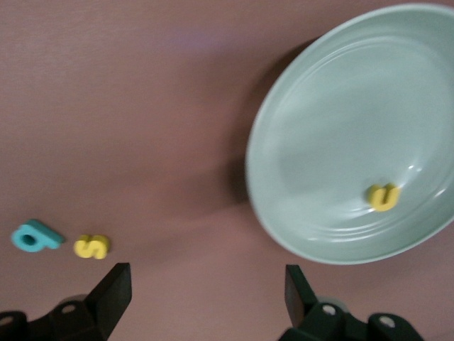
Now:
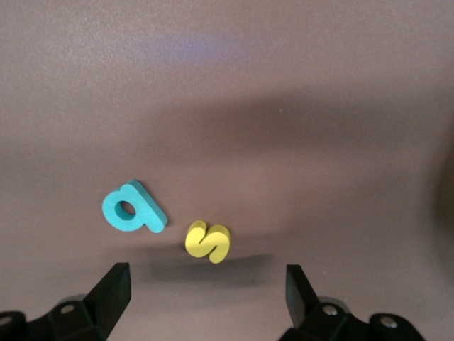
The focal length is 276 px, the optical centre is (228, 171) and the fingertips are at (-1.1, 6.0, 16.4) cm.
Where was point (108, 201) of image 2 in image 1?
[14, 236]
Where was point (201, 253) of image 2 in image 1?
[88, 255]
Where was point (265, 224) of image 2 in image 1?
[128, 228]
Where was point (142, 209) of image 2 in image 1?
[41, 237]
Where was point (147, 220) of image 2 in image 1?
[46, 243]
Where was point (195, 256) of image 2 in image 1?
[84, 257]
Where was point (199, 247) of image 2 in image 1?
[86, 252]
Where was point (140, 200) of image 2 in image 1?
[36, 232]
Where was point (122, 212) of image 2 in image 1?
[27, 241]
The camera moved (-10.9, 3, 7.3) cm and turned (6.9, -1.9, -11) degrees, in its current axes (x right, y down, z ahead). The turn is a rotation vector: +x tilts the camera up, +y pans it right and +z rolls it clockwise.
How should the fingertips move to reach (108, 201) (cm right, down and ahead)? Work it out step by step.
In image 1: (14, 236)
Lens distortion: small
Corrected for the turn = (14, 236) rotated by (-6.9, 1.9, 11) degrees = (11, 228)
Shift in x = 11 - 108 = -97 px
Pixels from centre = 11 - 228 = -217 px
Depth = (focal length * move right - pixels from centre * move ahead) / shift = (276 * (-10.9) - (-217) * 7.3) / (-97) = (-3008.4 - (-1584.1)) / (-97) = -1424.3 / (-97) = 14.7 cm
Right of the camera = (x - centre x) * depth / focal length = (108 - 228) * 14.7 / 276 = -6.4 cm
Down from the camera = (y - centre y) * depth / focal length = (201 - 171) * 14.7 / 276 = 1.6 cm
From the fingertips = (right, down, depth) - fingertips = (-6.4, 1.6, 14.7) - (-1.1, 6.0, 16.4) = (-5.3, -4.4, -1.7) cm
Would the fingertips close on that exact spot? no
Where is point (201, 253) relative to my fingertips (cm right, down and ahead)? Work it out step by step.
In image 1: (88, 255)
Lens distortion: small
Corrected for the turn = (88, 255) rotated by (-6.9, 1.9, 11) degrees = (77, 262)
Shift in x = 77 - 201 = -124 px
Pixels from centre = 77 - 228 = -151 px
Depth = (focal length * move right - pixels from centre * move ahead) / shift = (276 * (-10.9) - (-151) * 7.3) / (-124) = (-3008.4 - (-1102.3)) / (-124) = -1906.1 / (-124) = 15.4 cm
Right of the camera = (x - centre x) * depth / focal length = (201 - 228) * 15.4 / 276 = -1.5 cm
Down from the camera = (y - centre y) * depth / focal length = (253 - 171) * 15.4 / 276 = 4.6 cm
From the fingertips = (right, down, depth) - fingertips = (-1.5, 4.6, 15.4) - (-1.1, 6.0, 16.4) = (-0.4, -1.4, -1.0) cm
Would the fingertips close on that exact spot? maybe
